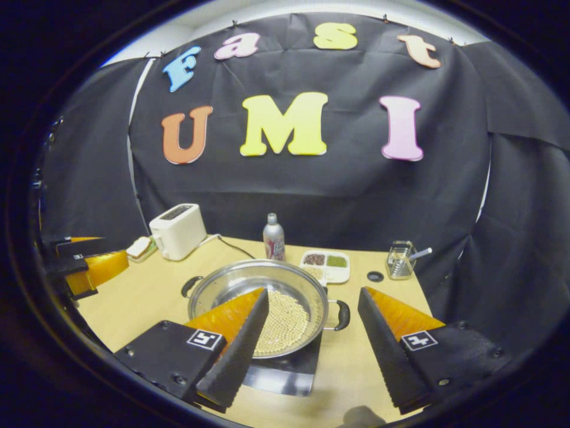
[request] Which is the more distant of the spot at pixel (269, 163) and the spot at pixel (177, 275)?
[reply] The spot at pixel (269, 163), I'd say.
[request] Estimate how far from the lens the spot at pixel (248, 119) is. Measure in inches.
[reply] I'd estimate 14.6 inches.
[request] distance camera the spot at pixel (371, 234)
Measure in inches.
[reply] It's 15.5 inches away.
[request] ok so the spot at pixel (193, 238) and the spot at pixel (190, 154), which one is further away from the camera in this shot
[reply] The spot at pixel (190, 154) is farther.
